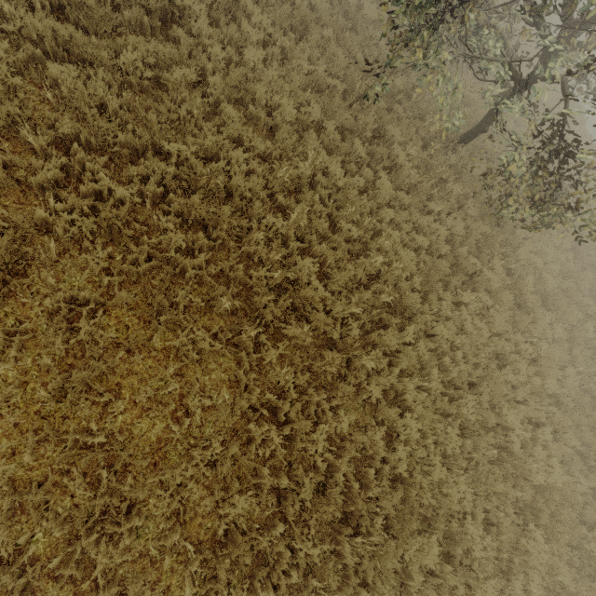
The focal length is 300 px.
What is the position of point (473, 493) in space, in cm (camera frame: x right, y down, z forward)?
(371, 412, 630)

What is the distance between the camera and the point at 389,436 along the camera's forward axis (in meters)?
5.96

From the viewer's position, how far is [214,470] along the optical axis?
438 centimetres

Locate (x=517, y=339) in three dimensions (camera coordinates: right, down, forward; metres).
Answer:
(6.42, 1.21, 8.72)

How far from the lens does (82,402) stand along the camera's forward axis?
381 centimetres

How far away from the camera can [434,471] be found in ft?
18.9

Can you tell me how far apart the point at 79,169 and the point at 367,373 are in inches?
232

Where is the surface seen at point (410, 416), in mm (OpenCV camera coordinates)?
(2123, 2246, 5637)

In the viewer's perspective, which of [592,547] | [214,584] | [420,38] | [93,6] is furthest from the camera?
[592,547]

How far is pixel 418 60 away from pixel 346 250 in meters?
4.34

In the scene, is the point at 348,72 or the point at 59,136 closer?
the point at 59,136

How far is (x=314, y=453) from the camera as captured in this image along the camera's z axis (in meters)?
4.74

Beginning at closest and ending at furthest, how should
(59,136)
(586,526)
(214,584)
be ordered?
(214,584) < (59,136) < (586,526)

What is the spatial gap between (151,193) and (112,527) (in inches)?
183

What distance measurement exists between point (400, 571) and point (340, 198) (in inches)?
282

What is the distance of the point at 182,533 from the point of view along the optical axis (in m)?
4.00

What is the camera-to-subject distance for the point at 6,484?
10.8 ft

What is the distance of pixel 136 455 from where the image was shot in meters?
4.02

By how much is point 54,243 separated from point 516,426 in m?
10.2

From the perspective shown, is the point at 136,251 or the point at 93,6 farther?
the point at 93,6

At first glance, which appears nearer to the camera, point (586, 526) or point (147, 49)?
point (147, 49)

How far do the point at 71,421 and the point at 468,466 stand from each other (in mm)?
7360

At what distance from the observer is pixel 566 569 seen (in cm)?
693
